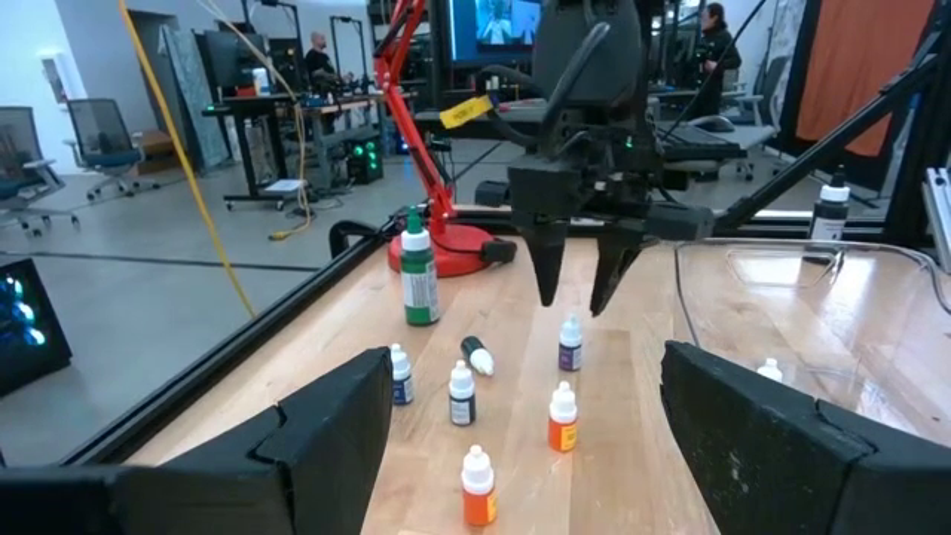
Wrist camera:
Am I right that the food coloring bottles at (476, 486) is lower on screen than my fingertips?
yes
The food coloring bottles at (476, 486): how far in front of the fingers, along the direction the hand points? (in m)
0.105
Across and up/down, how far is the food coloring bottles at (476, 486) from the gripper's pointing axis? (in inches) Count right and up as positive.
[-0.5, -5.5]
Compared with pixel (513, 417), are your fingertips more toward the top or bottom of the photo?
top
